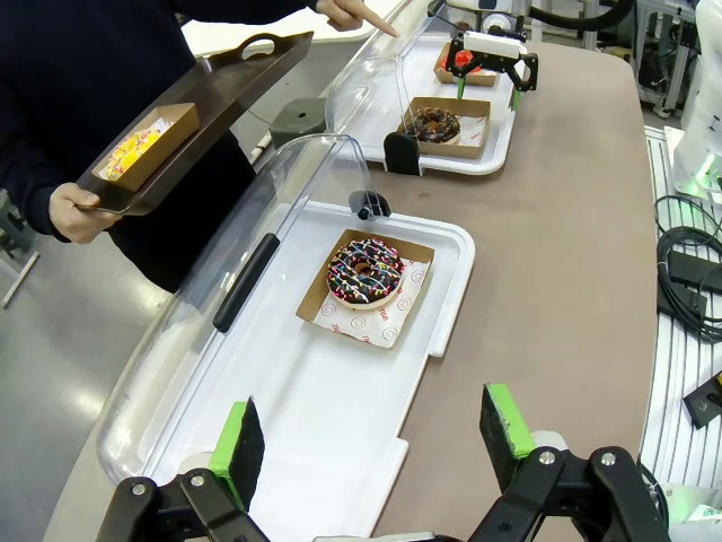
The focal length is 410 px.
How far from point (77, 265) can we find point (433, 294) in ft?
7.984

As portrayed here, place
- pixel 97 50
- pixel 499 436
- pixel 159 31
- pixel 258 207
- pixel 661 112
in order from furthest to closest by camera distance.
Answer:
pixel 661 112, pixel 159 31, pixel 97 50, pixel 258 207, pixel 499 436

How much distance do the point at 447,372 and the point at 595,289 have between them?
21.9 cm

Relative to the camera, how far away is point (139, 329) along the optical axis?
5.677 ft

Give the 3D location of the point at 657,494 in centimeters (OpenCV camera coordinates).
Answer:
(40.5, 29.7, 39.4)

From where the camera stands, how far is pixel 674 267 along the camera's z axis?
0.573 meters

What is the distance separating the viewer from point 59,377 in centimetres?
167.5

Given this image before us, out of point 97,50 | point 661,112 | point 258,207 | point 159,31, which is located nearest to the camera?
point 258,207

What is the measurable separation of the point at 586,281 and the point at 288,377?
0.392 meters

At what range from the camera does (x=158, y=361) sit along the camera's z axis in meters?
0.332

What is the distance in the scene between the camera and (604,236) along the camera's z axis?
19.58 inches

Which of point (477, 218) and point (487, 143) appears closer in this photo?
point (477, 218)

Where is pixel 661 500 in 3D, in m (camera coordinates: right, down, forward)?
(0.409, 0.304, 0.384)

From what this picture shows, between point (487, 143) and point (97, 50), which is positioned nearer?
point (97, 50)

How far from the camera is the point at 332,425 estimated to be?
1.429 feet

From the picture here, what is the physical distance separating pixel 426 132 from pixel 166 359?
512 millimetres

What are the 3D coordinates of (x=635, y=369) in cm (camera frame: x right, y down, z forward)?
(32.2, 10.9, 39.4)

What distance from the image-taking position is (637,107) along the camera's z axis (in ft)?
2.048

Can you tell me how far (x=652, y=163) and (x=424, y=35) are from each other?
625 mm

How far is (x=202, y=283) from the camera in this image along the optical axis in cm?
36.7

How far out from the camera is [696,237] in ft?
1.960

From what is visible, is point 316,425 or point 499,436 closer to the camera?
point 499,436

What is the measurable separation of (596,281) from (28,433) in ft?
8.040
